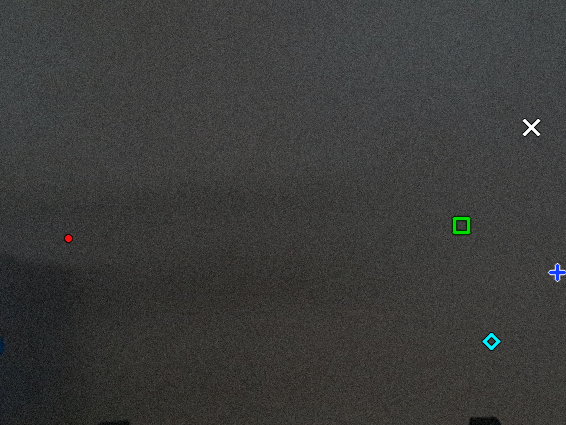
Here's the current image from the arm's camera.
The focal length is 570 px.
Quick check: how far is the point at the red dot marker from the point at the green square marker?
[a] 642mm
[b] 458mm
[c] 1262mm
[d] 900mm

[b] 458mm

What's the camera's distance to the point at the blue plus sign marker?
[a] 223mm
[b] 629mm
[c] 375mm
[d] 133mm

[b] 629mm

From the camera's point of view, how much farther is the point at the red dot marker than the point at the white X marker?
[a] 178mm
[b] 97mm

[b] 97mm

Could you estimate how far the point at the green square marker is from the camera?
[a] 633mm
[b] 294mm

[a] 633mm

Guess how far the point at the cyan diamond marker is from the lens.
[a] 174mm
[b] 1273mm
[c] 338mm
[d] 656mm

[d] 656mm

